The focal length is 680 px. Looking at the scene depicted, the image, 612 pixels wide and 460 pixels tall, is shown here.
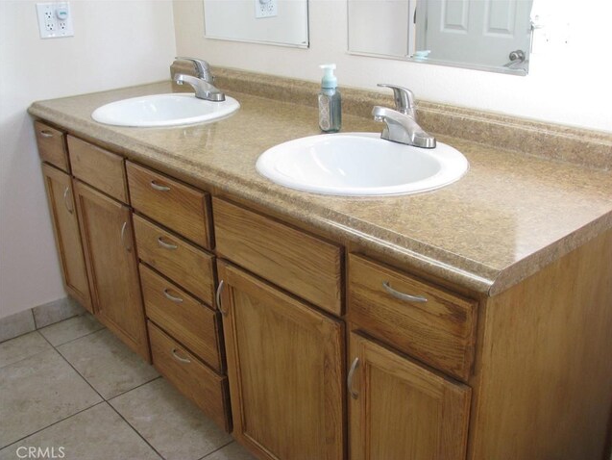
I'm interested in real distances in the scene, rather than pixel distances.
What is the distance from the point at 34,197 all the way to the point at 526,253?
5.95 ft

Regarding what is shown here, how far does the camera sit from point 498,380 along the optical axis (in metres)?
1.06

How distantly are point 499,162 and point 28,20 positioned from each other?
1545 mm

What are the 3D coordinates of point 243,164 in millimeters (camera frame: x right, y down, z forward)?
(-134, -141, 1450)

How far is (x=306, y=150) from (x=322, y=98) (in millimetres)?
166

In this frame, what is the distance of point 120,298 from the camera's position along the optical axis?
2072 mm

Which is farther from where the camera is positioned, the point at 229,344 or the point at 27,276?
the point at 27,276

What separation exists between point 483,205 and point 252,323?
58cm

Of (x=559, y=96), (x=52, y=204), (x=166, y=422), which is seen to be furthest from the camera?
(x=52, y=204)

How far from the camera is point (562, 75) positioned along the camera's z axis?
54.0 inches

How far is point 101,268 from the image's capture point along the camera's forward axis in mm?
2132

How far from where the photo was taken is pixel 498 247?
1.00m

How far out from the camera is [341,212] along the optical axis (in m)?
1.16

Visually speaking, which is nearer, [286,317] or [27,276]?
[286,317]

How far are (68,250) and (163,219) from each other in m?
0.79

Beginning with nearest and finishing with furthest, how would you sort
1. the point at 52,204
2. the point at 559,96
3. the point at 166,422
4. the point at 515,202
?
the point at 515,202
the point at 559,96
the point at 166,422
the point at 52,204

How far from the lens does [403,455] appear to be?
3.98 feet

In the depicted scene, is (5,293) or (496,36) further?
(5,293)

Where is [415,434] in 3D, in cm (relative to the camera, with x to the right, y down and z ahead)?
(19, 35, 117)

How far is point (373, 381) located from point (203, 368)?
64 cm

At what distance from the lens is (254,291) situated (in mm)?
1426

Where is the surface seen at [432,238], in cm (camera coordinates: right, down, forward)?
(19, 1, 104)

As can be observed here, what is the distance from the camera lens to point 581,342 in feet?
4.12
